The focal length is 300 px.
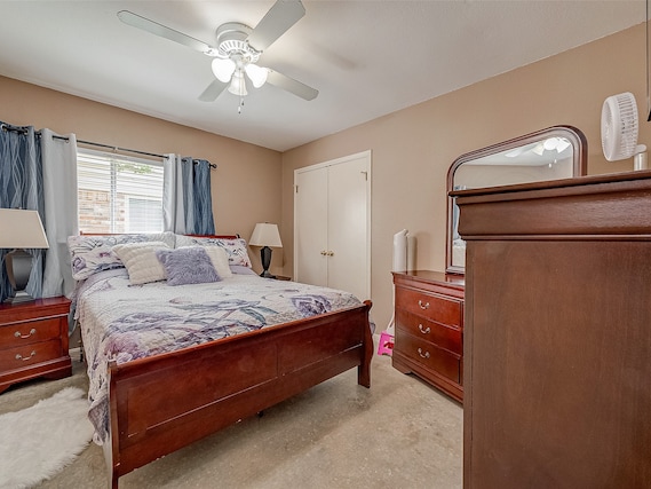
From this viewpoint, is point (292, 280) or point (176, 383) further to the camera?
point (292, 280)

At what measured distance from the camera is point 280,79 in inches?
80.9

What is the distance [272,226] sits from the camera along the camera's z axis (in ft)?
13.4

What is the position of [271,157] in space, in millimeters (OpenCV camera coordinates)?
(-807, -1294, 4495)

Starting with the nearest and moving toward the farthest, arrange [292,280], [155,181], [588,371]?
[588,371], [155,181], [292,280]

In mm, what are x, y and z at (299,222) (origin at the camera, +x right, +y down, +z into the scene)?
(-387, -313, 4384)

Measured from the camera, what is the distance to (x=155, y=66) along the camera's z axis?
2.33m

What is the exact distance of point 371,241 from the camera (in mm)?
3445

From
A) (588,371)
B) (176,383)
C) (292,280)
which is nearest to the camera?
(588,371)

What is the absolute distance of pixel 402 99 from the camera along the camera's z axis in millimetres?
2883

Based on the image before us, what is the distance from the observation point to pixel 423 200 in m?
2.94

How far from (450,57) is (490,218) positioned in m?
2.22

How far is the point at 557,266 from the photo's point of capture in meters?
0.47

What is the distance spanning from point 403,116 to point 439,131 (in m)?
0.47

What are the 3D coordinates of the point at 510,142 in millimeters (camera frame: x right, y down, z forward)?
(1420, -780, 2347)

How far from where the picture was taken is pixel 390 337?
10.3 feet

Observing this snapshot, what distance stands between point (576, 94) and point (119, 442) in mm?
3232

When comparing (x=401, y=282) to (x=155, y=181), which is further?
(x=155, y=181)

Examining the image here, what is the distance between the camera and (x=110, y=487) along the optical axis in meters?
1.25

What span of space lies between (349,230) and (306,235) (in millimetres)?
819

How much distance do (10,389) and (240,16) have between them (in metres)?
3.01

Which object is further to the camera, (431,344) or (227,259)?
(227,259)

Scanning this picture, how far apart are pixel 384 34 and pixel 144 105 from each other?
8.01 feet
